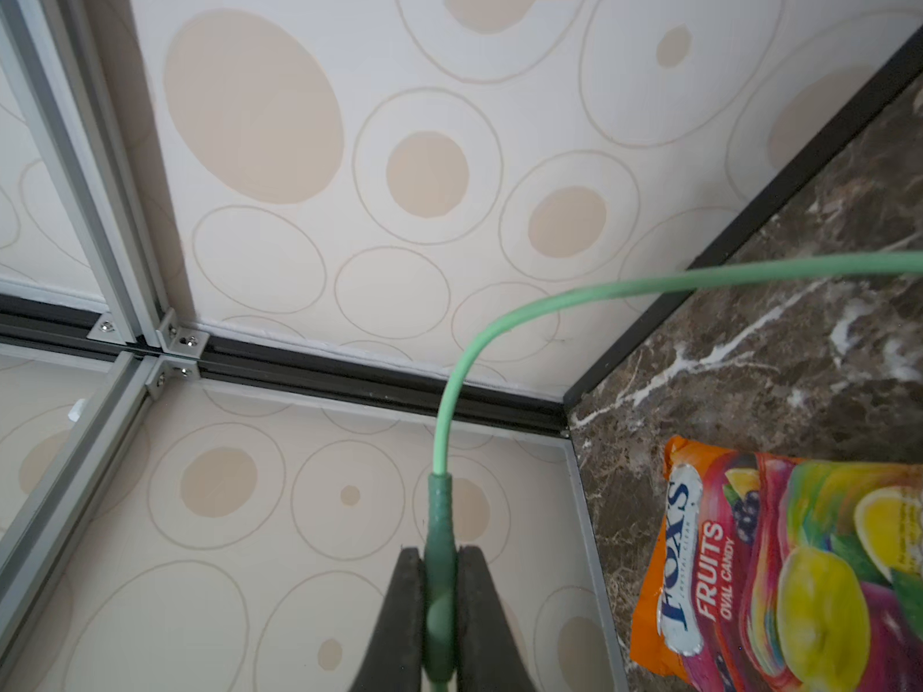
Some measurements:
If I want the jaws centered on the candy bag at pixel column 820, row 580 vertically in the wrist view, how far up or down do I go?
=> Down by 0.067 meters
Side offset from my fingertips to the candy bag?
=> Right by 0.160 meters
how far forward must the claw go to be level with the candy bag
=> About 0.040 meters
